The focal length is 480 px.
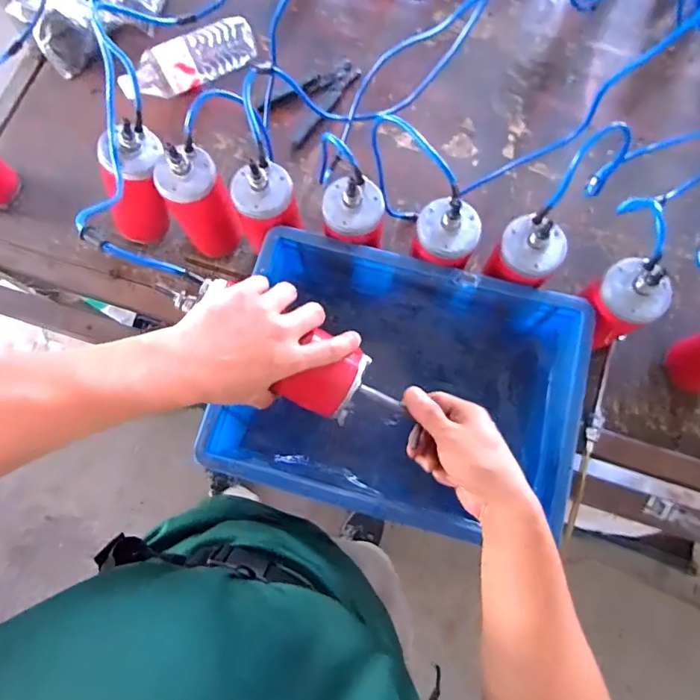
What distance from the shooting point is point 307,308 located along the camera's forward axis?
1.478 feet

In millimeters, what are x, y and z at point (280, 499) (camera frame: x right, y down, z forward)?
(-185, 401, 1291)

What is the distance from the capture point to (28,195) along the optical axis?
785 millimetres

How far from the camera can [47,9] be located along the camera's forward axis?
30.23 inches

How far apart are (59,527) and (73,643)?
4.348 feet

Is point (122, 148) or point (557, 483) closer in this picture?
point (557, 483)

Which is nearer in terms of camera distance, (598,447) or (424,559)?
(598,447)

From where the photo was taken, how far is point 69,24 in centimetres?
79.6

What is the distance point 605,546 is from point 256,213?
138.2 centimetres

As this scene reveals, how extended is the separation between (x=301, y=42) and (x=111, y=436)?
3.725ft

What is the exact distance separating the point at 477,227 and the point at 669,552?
1182mm

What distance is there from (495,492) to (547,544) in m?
0.06

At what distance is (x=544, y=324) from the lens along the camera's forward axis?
62.3cm

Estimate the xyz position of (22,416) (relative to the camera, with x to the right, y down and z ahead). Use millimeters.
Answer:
(-209, 43, 308)

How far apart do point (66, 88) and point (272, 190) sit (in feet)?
1.75

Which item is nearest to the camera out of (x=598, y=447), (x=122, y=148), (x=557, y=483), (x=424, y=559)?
(x=557, y=483)

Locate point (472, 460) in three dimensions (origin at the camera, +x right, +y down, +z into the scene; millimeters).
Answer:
(112, 102, 444)

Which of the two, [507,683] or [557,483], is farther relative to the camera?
[557,483]

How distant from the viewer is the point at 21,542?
4.265 feet

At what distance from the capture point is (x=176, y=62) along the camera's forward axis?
0.76 meters

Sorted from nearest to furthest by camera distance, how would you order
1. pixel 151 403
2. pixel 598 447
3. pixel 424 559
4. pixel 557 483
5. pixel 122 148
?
1. pixel 151 403
2. pixel 557 483
3. pixel 122 148
4. pixel 598 447
5. pixel 424 559

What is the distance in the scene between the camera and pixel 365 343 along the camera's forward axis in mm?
633

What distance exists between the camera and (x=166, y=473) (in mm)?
1418
